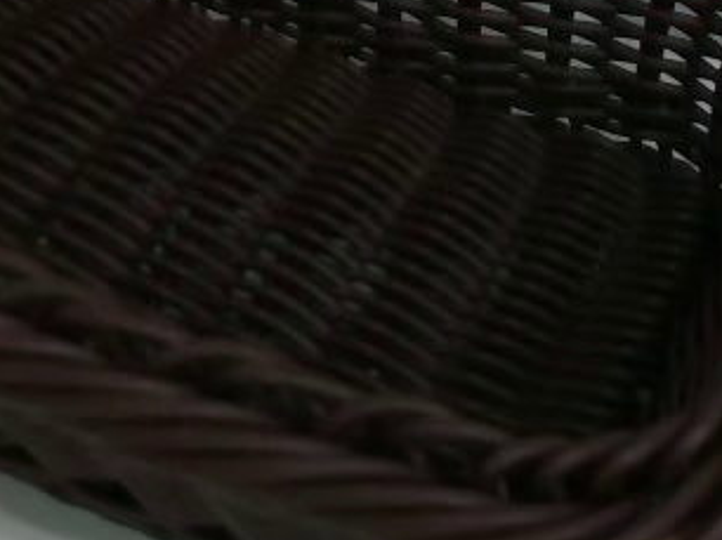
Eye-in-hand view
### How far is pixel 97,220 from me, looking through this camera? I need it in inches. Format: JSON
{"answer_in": 11.8}

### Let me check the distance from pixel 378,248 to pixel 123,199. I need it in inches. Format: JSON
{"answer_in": 2.1}

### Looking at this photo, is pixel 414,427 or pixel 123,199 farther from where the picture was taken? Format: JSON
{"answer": "pixel 123,199"}

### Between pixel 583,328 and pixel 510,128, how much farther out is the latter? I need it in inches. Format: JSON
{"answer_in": 1.8}

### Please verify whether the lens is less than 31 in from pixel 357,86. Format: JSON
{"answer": true}

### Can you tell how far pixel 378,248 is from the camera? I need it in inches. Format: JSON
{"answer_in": 11.8}

